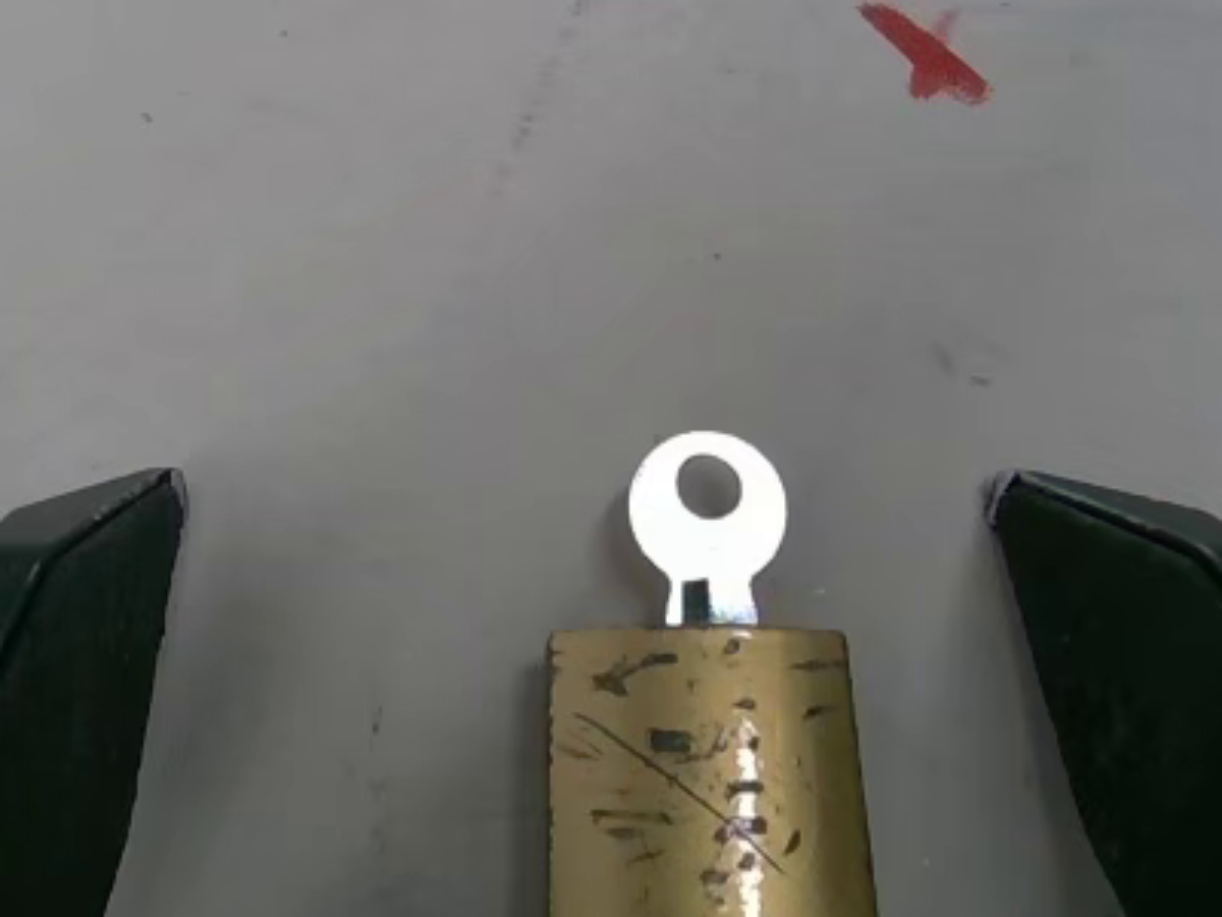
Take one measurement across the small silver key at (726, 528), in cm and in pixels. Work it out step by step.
Real size ≈ 1.2 cm
Edges: (630, 528), (783, 528)
Size in pixels = 783 - 630 = 153 px
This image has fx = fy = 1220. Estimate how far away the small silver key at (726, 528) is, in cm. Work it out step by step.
Distance from the camera = focal length × real size / size in pixels = 1220 × 1.2 / 153 = 9.6 cm
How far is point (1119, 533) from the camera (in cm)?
8.4
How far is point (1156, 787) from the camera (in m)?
0.077
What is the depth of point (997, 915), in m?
0.090
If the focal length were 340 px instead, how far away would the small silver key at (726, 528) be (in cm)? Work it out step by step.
Distance from the camera = focal length × real size / size in pixels = 340 × 1.2 / 153 = 2.7 cm
